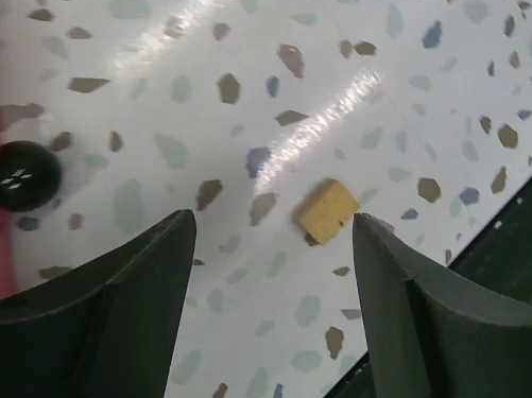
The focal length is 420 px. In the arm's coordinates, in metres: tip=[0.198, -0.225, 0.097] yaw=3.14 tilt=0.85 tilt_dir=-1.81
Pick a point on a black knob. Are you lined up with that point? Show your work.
Black knob: at (20, 173)
Going straight down, the gripper lands at: (239, 190)
Gap right in the picture ≈ -0.094 m
Gap up in the picture ≈ 0.015 m
Picture right, in the arm's axes = (cos(yaw), sin(yaw)) = (cos(3.14), sin(3.14)) = (-1.000, 0.002)
Picture up, in the arm's axes = (-sin(yaw), cos(yaw)) = (-0.002, -1.000)
Move = gap right × picture right + gap up × picture up = -0.094 × (-1.000, 0.002) + 0.015 × (-0.002, -1.000) = (0.094, -0.015) m
New position = tip + move = (0.198, -0.225) + (0.094, -0.015) = (0.292, -0.240) m
Distance to move = √(0.094² + (-0.015)²) = 0.095 m
Lined up (within 0.02 m)? 0.095 ≥ 0.02, so no
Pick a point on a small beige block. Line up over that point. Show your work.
Small beige block: at (323, 214)
Going straight down, the gripper lands at: (239, 190)
Gap right in the picture ≈ 0.045 m
Gap up in the picture ≈ -0.014 m
Picture right, in the arm's axes = (cos(yaw), sin(yaw)) = (cos(3.14), sin(3.14)) = (-1.000, 0.002)
Picture up, in the arm's axes = (-sin(yaw), cos(yaw)) = (-0.002, -1.000)
Move = gap right × picture right + gap up × picture up = 0.045 × (-1.000, 0.002) + (-0.014) × (-0.002, -1.000) = (-0.045, 0.014) m
New position = tip + move = (0.198, -0.225) + (-0.045, 0.014) = (0.153, -0.211) m
Distance to move = √((-0.045)² + 0.014²) = 0.047 m
Already lined up (within 0.02 m)? 0.047 ≥ 0.02, so no
